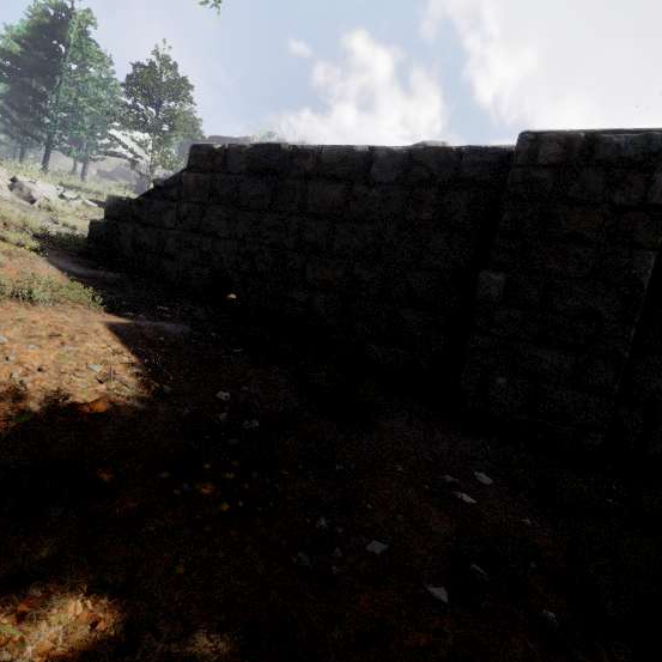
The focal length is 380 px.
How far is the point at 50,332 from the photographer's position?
3.02 metres

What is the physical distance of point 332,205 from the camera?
4.98 m

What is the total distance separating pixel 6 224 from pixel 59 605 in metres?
7.25

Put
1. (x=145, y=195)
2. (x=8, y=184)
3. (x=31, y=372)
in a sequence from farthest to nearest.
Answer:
(x=8, y=184)
(x=145, y=195)
(x=31, y=372)

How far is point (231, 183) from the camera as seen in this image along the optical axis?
563cm

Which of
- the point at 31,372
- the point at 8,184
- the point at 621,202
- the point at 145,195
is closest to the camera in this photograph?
the point at 31,372

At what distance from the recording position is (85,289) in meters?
4.34

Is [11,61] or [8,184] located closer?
[8,184]

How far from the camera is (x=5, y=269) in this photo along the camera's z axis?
4035 millimetres

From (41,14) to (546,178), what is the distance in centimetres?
3095

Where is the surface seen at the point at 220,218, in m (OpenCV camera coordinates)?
(-1.68, -1.71, 5.73)

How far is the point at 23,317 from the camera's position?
3.08 m

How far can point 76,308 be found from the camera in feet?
12.7

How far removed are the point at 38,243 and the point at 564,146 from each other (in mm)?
6542

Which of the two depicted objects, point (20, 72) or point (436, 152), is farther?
point (20, 72)

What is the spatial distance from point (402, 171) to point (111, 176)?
68.6 metres

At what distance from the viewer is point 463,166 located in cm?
431

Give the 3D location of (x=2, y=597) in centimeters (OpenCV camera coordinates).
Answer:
(-113, 92, 129)

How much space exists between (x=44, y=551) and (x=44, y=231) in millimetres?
6887

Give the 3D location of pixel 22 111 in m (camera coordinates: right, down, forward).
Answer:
(-18.27, -12.94, 21.76)

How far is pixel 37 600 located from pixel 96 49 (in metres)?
31.8

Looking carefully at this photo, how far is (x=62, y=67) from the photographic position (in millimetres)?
22452

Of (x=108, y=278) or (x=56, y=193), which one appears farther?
(x=56, y=193)
